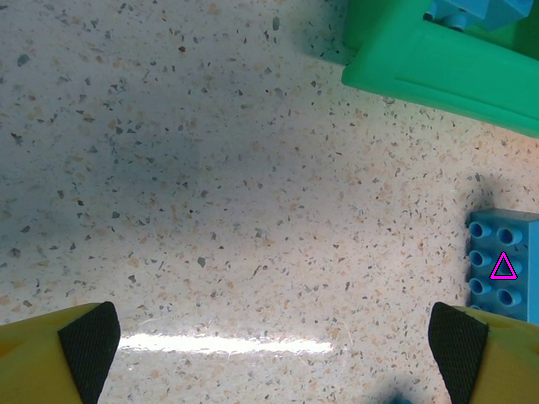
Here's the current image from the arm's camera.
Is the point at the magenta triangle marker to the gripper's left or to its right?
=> Right
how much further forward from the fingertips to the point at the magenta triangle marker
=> About 6.7 cm
